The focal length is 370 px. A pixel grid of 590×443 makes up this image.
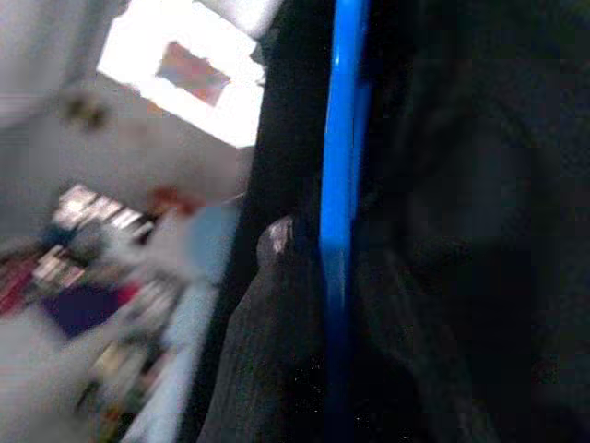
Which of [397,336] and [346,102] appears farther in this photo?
[346,102]

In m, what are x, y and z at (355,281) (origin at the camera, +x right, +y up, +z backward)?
(0.011, -0.012, -0.072)

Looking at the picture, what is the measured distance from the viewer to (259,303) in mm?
66

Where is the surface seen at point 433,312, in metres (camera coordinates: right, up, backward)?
(0.025, -0.017, -0.067)

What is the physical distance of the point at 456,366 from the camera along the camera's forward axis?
0.059 metres

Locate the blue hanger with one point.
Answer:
(339,166)

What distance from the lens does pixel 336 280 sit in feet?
0.251

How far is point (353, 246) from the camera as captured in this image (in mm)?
80

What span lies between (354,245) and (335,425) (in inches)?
1.36

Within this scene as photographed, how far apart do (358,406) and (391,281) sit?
0.024 metres

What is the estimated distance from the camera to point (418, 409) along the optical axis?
0.055 meters

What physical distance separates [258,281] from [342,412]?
0.029m

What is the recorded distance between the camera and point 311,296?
6.7 cm

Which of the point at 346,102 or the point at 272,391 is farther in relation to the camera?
the point at 346,102

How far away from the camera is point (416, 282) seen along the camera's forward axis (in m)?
0.074

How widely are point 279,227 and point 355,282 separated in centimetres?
2.1

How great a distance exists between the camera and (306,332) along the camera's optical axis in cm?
6.1
